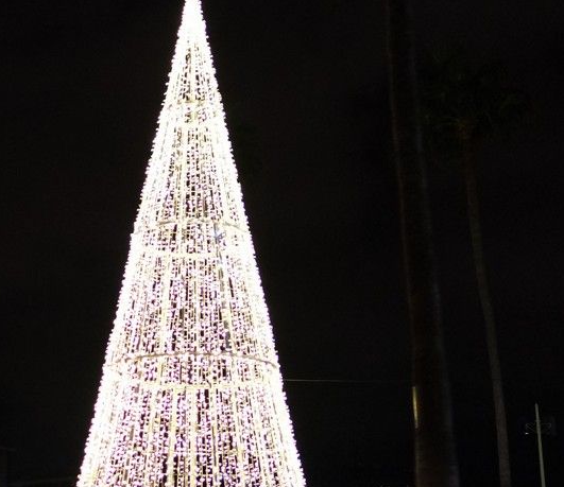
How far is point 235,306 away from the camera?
17229 millimetres

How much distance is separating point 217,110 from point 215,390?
15.2 feet

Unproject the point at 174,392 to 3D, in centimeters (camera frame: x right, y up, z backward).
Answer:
(-158, -219, -1672)

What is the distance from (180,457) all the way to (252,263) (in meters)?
3.18

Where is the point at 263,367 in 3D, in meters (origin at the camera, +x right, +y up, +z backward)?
(-0.27, -1.86, -17.03)

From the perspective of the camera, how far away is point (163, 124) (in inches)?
723

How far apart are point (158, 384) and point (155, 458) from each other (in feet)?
3.58

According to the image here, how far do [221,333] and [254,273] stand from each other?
1201 mm

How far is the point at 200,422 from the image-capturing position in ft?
55.1

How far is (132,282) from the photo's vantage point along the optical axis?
17509 millimetres

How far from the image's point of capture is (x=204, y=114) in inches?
721

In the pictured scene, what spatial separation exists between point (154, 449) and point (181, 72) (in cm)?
617

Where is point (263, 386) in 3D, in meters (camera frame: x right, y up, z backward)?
(-0.27, -2.14, -16.93)

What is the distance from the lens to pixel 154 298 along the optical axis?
17370 millimetres

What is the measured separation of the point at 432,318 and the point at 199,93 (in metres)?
8.16

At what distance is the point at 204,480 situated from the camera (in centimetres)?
1645

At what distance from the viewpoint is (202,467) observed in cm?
1658

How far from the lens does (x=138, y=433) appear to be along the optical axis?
55.4ft
